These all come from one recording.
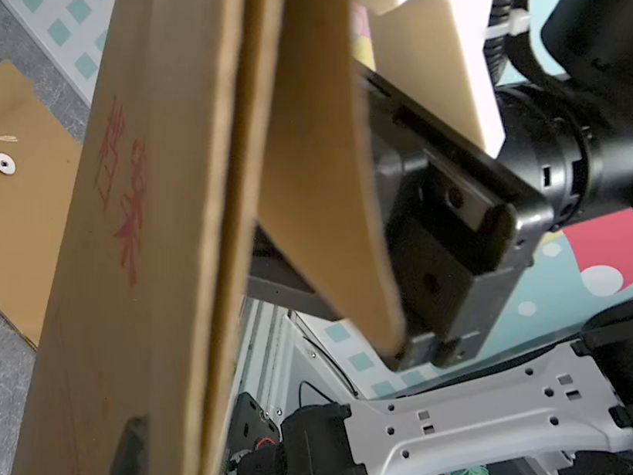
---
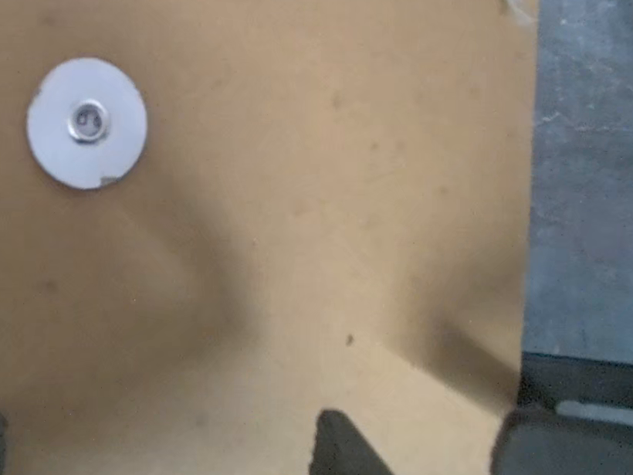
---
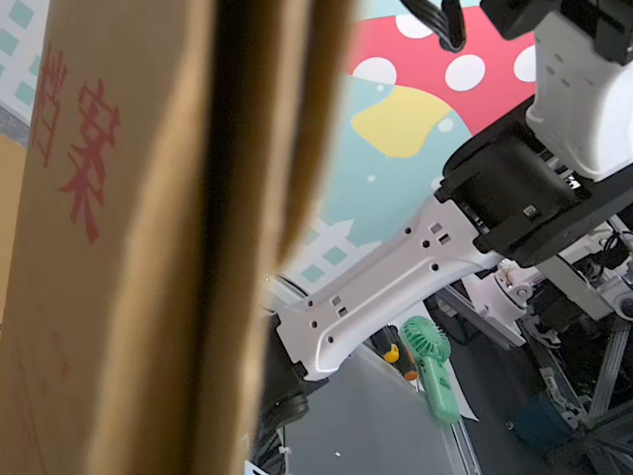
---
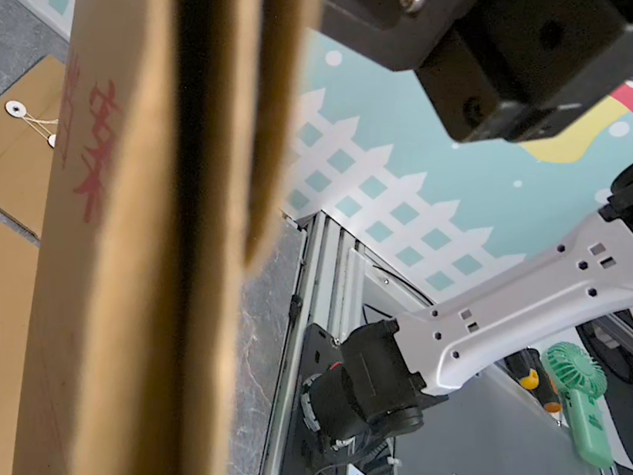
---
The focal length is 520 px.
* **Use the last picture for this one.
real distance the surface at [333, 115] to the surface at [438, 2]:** 63.1 cm.
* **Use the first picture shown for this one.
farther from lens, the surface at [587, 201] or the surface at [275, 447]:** The surface at [275, 447].
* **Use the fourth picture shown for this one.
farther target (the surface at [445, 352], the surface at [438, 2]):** The surface at [445, 352].
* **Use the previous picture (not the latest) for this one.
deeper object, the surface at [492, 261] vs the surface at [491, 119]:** The surface at [491, 119].
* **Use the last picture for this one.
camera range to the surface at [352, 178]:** 82.5 cm.
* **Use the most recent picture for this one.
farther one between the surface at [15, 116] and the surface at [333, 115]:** The surface at [333, 115].
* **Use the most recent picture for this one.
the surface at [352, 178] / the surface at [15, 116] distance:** 49.4 cm.
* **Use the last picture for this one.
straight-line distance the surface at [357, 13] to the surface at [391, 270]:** 77.3 cm.
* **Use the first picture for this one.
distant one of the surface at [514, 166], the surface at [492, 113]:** The surface at [514, 166].
